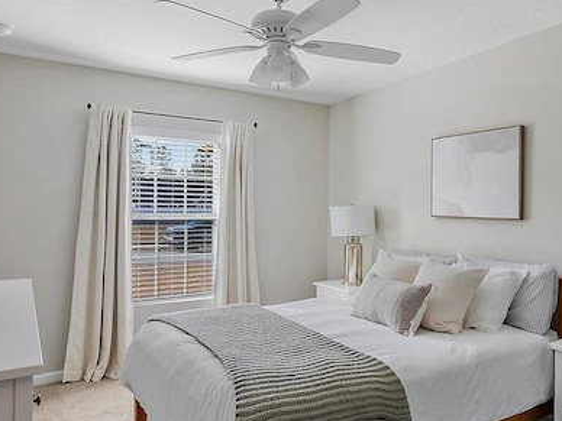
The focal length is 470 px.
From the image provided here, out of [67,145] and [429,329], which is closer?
[429,329]

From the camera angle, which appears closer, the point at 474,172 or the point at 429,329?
the point at 429,329

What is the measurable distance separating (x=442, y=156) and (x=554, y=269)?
1.22m

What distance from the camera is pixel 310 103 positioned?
4.96m

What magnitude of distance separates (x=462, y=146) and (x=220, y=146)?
7.23ft

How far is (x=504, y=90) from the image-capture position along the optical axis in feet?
10.3

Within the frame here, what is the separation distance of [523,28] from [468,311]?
1.81 m

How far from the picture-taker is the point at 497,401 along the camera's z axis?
2308 mm

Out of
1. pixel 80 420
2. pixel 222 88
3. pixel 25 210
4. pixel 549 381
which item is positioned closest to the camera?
pixel 549 381

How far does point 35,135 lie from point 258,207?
1950 mm

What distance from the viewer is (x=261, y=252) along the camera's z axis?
470cm

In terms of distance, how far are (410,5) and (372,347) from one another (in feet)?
6.15

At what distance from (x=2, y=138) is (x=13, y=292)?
1656 mm

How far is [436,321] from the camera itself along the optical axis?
8.71ft

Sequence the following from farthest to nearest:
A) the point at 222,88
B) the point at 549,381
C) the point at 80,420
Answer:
the point at 222,88, the point at 80,420, the point at 549,381

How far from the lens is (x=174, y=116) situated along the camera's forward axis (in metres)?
4.29

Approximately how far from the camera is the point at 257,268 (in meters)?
4.58

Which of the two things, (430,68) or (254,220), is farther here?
(254,220)

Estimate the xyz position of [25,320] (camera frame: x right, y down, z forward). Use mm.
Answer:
(-973, 422, 1935)

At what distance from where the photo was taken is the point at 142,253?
4275 millimetres

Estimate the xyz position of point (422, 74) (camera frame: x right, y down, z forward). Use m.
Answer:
(1.19, -1.14, 3.83)

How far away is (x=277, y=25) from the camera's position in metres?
2.34

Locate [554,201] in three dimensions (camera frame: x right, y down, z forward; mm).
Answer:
(1729, -55, 2828)
